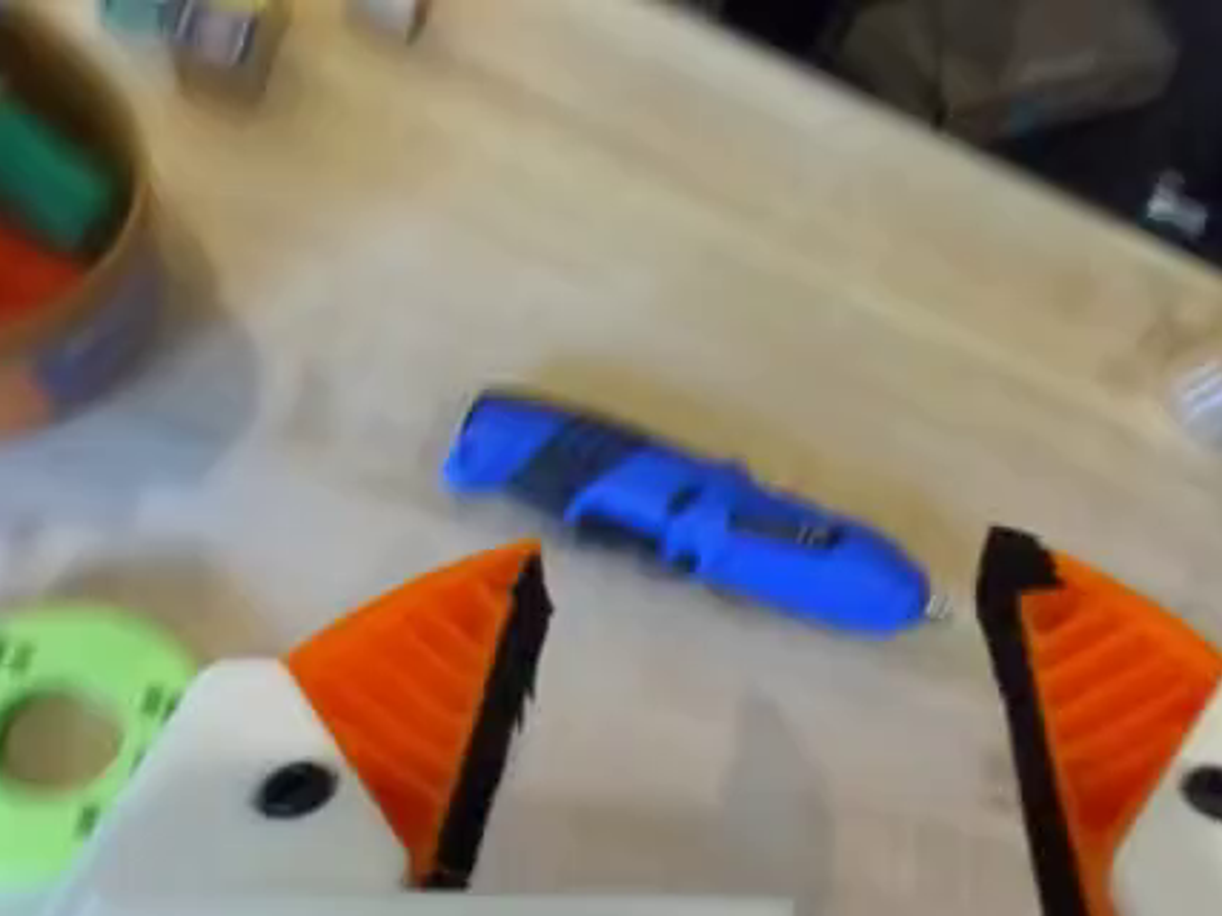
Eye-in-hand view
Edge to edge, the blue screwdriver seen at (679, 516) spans 4.7 cm.
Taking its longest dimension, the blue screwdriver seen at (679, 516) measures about 20.4 cm.
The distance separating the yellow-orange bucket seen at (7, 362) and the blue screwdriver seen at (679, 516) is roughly 22.3 cm.
